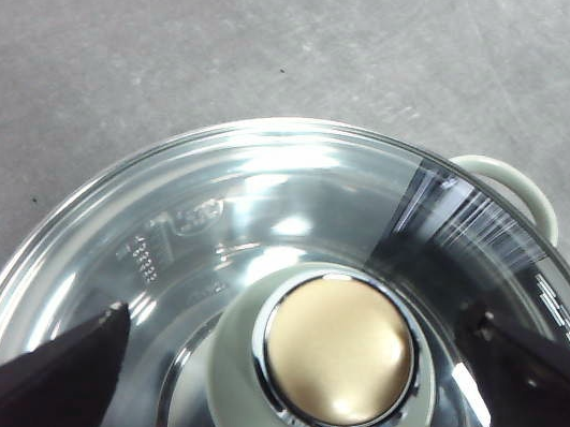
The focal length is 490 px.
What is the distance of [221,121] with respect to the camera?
0.401 metres

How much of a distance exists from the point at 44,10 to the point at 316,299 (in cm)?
43.9

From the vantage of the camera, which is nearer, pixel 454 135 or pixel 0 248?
pixel 0 248

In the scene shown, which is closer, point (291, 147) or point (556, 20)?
point (291, 147)

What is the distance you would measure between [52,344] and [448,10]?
19.79 inches

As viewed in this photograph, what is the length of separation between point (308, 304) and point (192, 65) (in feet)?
1.128

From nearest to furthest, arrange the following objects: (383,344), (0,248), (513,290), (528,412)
(528,412) < (383,344) < (513,290) < (0,248)

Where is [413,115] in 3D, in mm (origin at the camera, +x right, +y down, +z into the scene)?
(112, -86, 425)

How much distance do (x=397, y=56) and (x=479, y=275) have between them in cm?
29.2

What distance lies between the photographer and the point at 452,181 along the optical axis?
21.3 centimetres

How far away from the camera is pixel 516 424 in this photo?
0.105 m

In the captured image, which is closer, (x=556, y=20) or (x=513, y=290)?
(x=513, y=290)

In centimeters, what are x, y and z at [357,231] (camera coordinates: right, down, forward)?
(3.7, 0.9, 24.2)

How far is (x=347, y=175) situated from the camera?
0.226 metres

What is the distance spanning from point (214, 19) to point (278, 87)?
0.097 meters

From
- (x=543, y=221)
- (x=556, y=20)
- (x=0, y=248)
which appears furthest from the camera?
(x=556, y=20)

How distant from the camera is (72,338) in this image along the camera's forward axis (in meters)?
0.108

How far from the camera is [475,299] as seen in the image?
0.228 meters

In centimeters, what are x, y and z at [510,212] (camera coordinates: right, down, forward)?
(9.7, 0.0, 20.8)

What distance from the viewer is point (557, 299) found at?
20.3cm

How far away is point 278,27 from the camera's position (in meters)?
0.459

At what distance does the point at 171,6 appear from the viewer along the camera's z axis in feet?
1.502

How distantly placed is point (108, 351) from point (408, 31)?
1.456 ft
